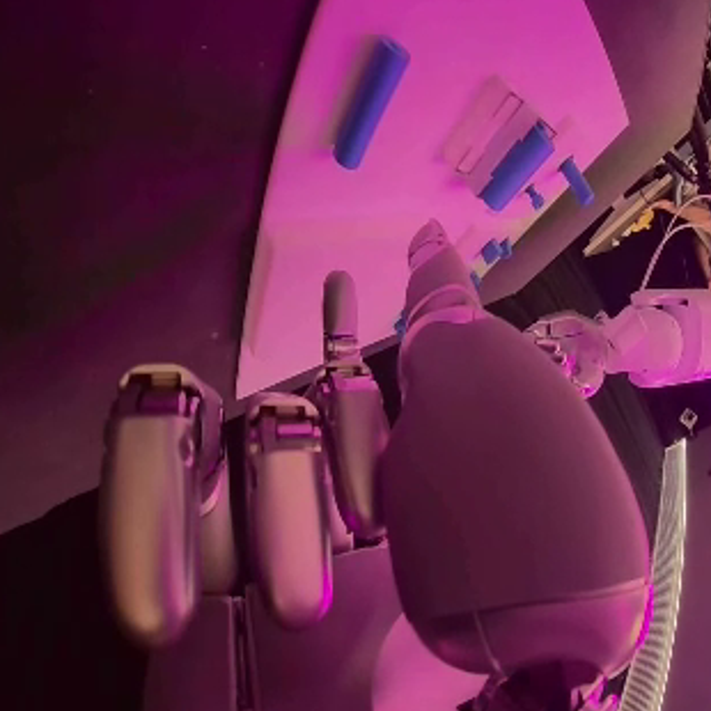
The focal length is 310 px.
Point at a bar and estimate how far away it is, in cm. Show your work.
Pixel: (372, 99)
Edge pixels: (339, 165), (396, 44)
Span in pixels = sqrt((396 - 339)^2 + (165 - 44)^2) = 134 px
Physical span ≈ 4.9 cm
Distance = focal length * physical span / span in pixels = 310 * 4.9 / 134 = 11.3 cm
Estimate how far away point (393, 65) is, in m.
0.098
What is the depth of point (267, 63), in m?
0.088
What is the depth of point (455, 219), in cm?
26.6
